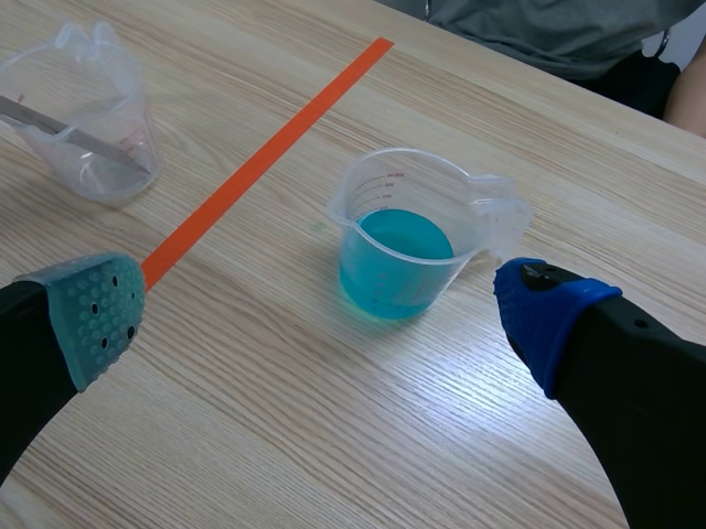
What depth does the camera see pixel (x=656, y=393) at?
About 6.7 centimeters.

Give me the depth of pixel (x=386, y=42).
About 48.1 centimeters.

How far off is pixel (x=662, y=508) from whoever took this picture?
About 6.7 centimeters.

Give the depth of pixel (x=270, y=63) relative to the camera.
About 44.3 centimeters.

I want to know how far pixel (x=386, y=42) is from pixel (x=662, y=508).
About 50.4 centimeters.

